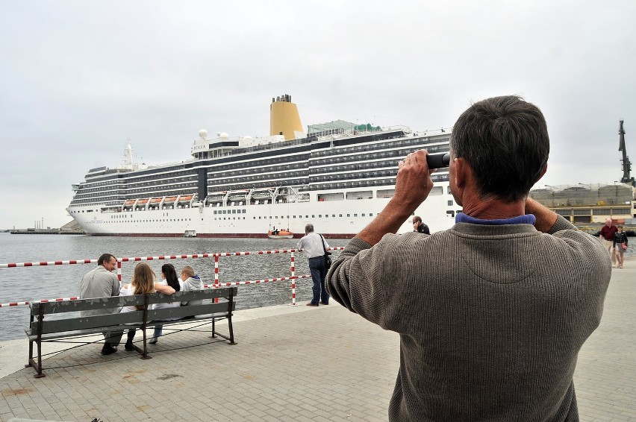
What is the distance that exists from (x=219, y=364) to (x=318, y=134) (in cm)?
5388

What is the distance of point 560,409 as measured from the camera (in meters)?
1.41

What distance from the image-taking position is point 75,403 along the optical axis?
438cm

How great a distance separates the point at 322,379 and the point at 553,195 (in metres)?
68.2

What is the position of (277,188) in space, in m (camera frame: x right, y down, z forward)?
(-4.89, -2.74, 59.91)

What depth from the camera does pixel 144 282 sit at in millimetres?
6387

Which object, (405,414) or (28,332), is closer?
(405,414)

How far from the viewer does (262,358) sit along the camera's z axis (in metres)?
5.80

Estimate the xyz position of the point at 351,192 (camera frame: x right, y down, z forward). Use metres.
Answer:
(3.50, -1.93, 52.56)

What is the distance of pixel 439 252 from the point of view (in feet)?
4.08

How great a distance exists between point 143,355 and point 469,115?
5527mm

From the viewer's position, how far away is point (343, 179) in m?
52.8

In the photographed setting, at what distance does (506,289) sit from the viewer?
1.20 m

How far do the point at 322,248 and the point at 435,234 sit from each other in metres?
8.36

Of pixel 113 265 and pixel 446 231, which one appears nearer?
pixel 446 231

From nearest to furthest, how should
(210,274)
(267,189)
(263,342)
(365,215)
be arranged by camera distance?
(263,342), (210,274), (365,215), (267,189)

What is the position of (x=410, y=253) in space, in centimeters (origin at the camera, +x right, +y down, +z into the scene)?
(23, 11, 126)

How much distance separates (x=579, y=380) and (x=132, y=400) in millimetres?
4220

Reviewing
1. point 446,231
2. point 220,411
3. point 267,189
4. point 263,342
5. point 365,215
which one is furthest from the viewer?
point 267,189

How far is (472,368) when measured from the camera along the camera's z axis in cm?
126

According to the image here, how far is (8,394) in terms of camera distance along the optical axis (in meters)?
4.63

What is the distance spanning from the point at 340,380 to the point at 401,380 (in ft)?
11.9

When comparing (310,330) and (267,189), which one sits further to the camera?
(267,189)
